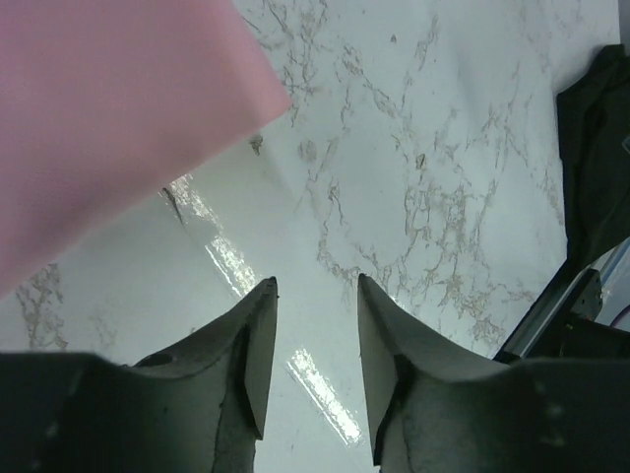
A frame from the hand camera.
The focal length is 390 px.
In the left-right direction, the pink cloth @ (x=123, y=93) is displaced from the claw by seven centimetres left.
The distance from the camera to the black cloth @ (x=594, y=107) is thirty-seven centimetres.
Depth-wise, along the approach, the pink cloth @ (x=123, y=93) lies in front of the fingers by five centimetres.
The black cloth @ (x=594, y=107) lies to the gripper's right.
